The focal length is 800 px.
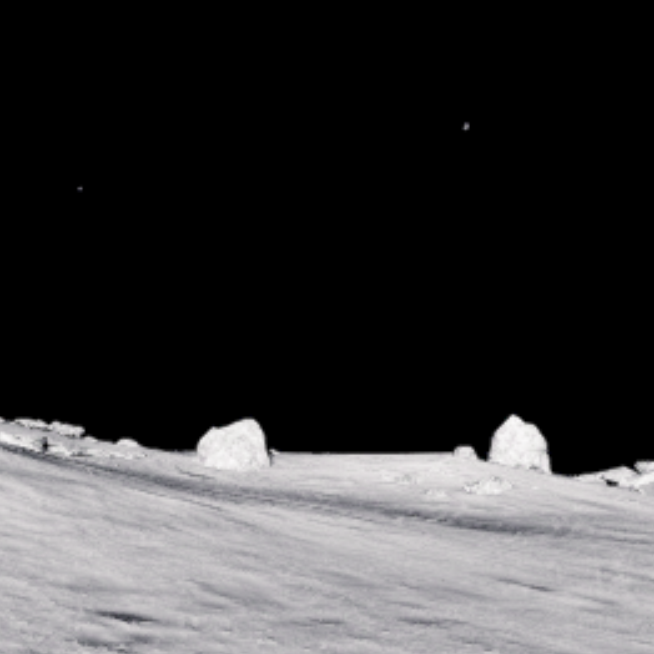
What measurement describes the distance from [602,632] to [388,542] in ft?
23.7

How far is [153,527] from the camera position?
47.5 feet

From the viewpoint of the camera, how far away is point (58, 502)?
1494cm

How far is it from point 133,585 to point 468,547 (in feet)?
33.7

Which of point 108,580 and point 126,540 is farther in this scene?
point 126,540

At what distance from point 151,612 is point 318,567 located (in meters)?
4.52

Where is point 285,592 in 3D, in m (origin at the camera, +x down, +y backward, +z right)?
(3.73, -10.84, -0.50)

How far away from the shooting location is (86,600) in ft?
30.0

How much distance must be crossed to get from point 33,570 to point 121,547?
2.28m

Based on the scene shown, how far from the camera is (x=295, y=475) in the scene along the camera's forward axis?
1446 inches

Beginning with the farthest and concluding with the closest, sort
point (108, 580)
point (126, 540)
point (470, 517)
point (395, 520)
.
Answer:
1. point (470, 517)
2. point (395, 520)
3. point (126, 540)
4. point (108, 580)

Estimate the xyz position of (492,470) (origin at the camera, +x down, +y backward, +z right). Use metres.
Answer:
(7.58, -39.06, 8.53)

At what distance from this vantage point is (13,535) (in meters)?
12.1

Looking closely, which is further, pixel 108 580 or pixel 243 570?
pixel 243 570

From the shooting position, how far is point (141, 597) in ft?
31.4

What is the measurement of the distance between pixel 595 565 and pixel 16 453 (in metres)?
14.0

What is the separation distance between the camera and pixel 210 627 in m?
8.57

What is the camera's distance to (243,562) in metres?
12.6

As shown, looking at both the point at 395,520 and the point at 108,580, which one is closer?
the point at 108,580

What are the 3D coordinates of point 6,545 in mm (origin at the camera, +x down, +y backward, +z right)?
(3061, -11386, -4164)

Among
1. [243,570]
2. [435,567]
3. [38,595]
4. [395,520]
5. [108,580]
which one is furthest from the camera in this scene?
[395,520]

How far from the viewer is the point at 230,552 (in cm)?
1326

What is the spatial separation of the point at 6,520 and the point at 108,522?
167cm
